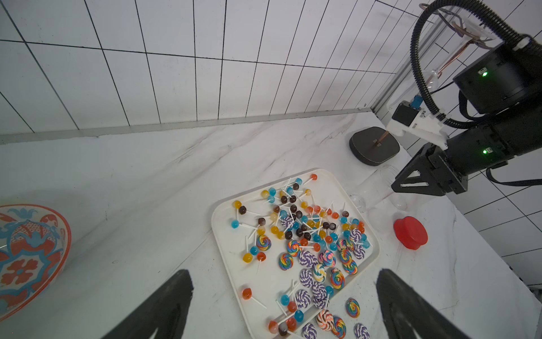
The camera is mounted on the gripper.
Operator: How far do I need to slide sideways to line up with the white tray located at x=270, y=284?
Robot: left 1.7 centimeters
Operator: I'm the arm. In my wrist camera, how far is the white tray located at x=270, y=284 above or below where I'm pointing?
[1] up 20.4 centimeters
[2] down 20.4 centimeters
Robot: [2] down 20.4 centimeters
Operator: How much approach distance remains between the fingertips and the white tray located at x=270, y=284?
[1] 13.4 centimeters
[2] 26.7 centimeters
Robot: [1] 13.4 centimeters
